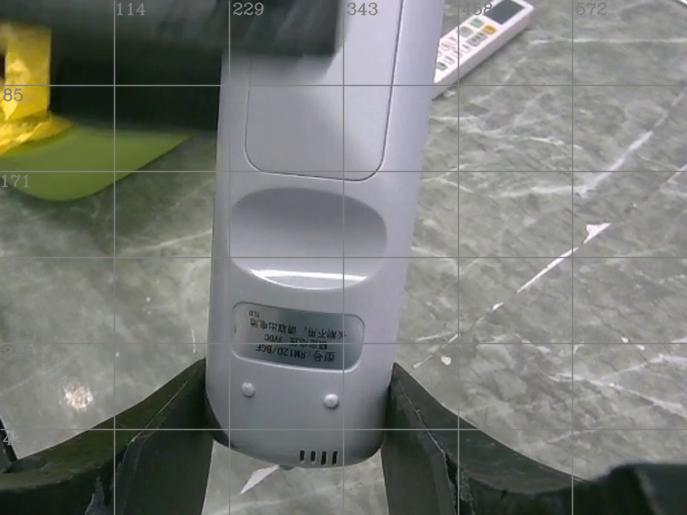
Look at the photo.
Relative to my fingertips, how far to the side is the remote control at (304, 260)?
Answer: Right 0.003 m.
